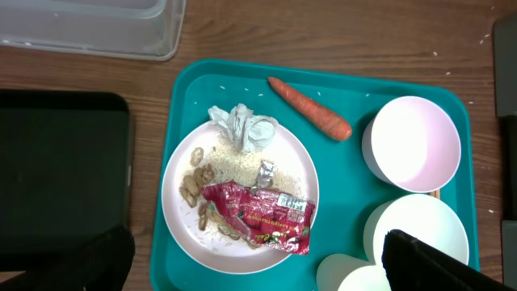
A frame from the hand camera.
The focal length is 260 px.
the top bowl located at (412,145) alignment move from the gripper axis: right 214 mm and down 87 mm
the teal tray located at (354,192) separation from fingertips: 284 mm
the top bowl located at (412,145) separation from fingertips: 345 mm
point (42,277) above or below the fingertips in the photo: below
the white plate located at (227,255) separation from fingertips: 238 mm
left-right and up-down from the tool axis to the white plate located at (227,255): left 37 mm and down 180 mm
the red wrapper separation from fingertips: 209 mm
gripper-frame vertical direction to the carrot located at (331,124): down
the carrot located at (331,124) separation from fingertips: 259 mm
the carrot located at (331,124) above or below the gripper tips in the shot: above
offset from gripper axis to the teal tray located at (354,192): right 126 mm and down 136 mm
